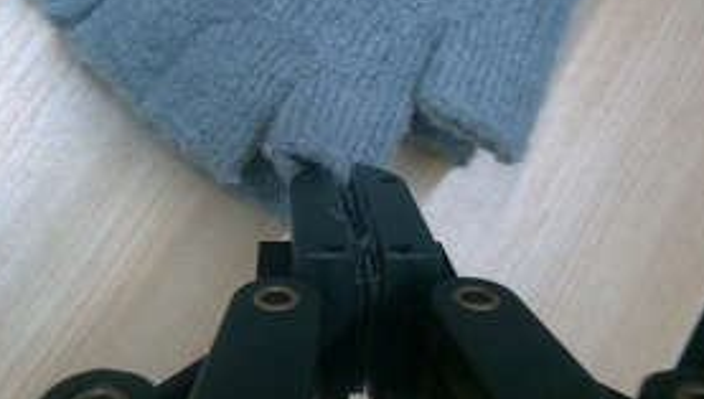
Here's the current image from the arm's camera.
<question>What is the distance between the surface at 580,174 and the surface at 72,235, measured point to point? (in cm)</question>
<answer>13.3</answer>
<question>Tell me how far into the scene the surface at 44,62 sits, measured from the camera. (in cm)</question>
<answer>13.1</answer>
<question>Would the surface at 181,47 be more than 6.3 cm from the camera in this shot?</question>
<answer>Yes</answer>
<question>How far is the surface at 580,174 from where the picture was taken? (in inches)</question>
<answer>6.1</answer>
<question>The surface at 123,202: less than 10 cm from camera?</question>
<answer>No</answer>
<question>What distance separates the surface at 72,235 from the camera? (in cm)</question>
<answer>12.7</answer>
